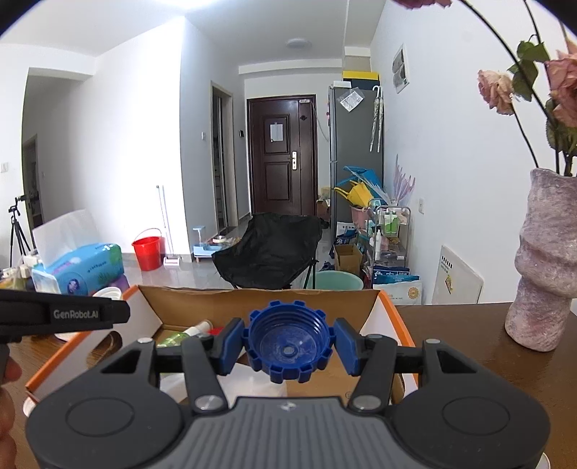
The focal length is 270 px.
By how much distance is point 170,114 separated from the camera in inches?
85.42

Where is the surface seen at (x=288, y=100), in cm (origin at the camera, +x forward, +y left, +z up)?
(391.4, 2.5, 266.4)

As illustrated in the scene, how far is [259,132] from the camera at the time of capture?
13.698ft

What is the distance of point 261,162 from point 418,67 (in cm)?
342.4

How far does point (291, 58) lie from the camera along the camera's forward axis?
335.8cm

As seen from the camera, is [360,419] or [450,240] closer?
[360,419]

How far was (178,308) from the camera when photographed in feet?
1.103

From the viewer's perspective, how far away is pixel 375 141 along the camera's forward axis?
248.3cm

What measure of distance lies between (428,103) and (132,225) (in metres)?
2.992

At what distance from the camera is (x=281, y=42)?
9.014 feet

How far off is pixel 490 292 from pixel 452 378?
37.66 inches

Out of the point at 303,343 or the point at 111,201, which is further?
the point at 111,201

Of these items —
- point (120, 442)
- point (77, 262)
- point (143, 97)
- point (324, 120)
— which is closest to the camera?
point (120, 442)

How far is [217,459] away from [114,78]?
353.0 centimetres

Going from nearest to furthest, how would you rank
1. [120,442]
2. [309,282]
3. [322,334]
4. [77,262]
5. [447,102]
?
[120,442] → [322,334] → [77,262] → [447,102] → [309,282]

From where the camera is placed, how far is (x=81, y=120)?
2250mm

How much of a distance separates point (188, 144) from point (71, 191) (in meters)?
1.888

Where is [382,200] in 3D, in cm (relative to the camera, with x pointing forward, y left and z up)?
(199.8, -72.8, 47.9)

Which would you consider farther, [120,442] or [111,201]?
[111,201]

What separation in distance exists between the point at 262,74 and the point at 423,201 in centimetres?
377.7

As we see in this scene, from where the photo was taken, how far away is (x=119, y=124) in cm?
223.4

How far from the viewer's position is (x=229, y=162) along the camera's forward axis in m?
3.708

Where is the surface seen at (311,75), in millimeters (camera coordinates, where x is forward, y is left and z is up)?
(3650, -349, 3046)
